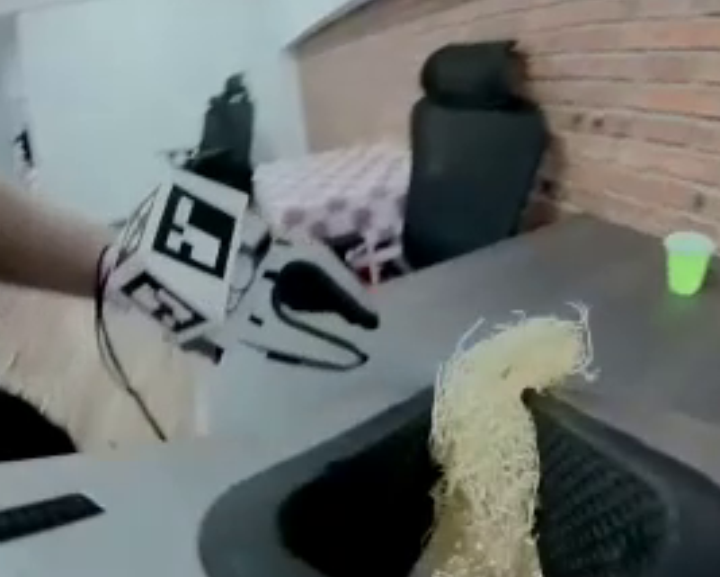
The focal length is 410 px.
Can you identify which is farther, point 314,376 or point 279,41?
point 279,41

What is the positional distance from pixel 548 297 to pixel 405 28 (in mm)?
1352

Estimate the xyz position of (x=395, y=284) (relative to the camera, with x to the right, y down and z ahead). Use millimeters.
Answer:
(61, -6, 739)

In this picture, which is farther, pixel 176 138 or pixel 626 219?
pixel 176 138

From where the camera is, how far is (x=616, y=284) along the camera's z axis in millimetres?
583

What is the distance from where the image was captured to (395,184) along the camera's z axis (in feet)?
4.34

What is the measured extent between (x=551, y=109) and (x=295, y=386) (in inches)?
32.80

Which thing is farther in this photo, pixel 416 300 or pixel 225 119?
pixel 225 119

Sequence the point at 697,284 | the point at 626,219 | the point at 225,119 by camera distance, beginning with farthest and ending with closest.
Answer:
the point at 225,119
the point at 626,219
the point at 697,284

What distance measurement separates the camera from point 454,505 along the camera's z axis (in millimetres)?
106

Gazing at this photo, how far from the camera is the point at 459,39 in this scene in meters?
1.11

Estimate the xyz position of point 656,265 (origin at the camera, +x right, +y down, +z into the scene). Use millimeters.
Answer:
(508, -18, 590)

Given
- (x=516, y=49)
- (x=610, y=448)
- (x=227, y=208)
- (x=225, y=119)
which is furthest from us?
(x=225, y=119)

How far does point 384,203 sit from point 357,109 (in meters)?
1.15

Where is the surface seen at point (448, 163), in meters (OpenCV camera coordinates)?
(0.242, -0.349, 1.089)

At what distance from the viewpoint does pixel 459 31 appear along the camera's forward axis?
109.8 centimetres

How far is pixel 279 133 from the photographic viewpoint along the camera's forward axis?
360.8 centimetres

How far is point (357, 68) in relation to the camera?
205.4 cm

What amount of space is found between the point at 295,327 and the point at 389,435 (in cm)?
24.4

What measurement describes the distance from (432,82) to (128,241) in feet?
3.39

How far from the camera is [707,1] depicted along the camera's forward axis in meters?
0.39

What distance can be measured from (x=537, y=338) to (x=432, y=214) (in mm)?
1101

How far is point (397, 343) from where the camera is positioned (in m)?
0.59
